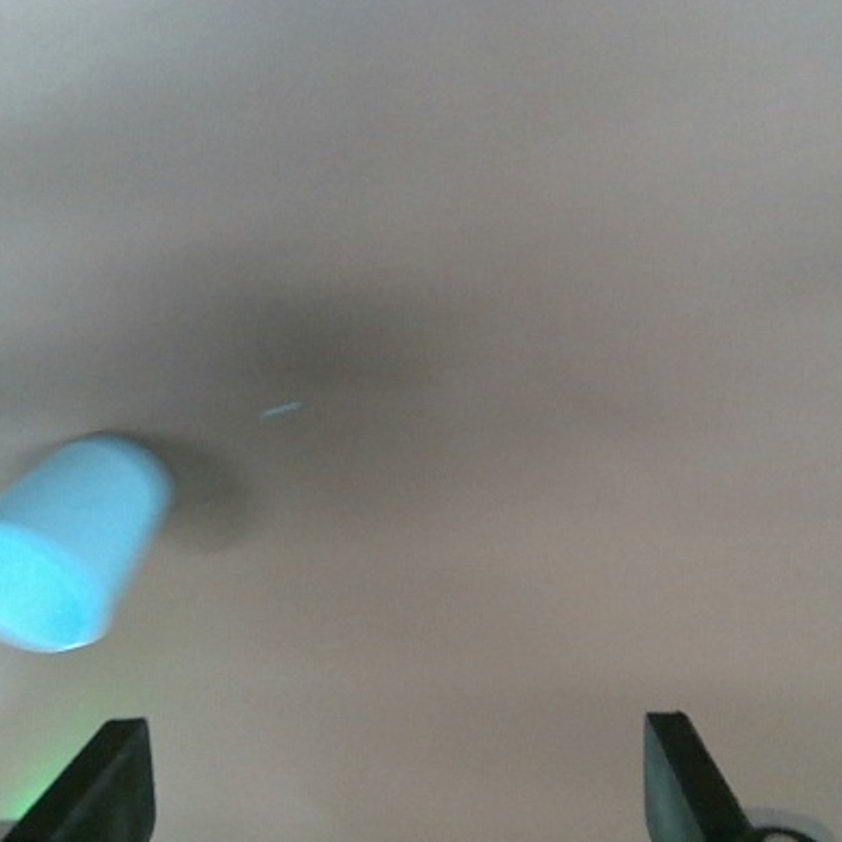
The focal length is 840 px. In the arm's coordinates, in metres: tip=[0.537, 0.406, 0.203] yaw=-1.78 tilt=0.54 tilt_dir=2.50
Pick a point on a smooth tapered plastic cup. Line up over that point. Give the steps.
Smooth tapered plastic cup: at (7, 579)
Going straight down, the gripper lands at: (551, 281)
Offset right in the picture ≈ -0.232 m
Offset up in the picture ≈ -0.131 m
Picture right, in the arm's axes = (cos(yaw), sin(yaw)) = (cos(-1.78), sin(-1.78)) = (-0.208, -0.978)
Picture up, in the arm's axes = (-sin(yaw), cos(yaw)) = (0.978, -0.208)
Move = offset right * picture right + offset up * picture up = -0.232 * (-0.208, -0.978) + (-0.131) * (0.978, -0.208) = (-0.080, 0.254) m
Goal = tip + move = (0.537, 0.406) + (-0.080, 0.254) = (0.457, 0.660) m
Distance to move = sqrt((-0.080)^2 + 0.254^2) = 0.266 m
Lined up before moving (within 0.02 m)? 0.266 >= 0.02, so no
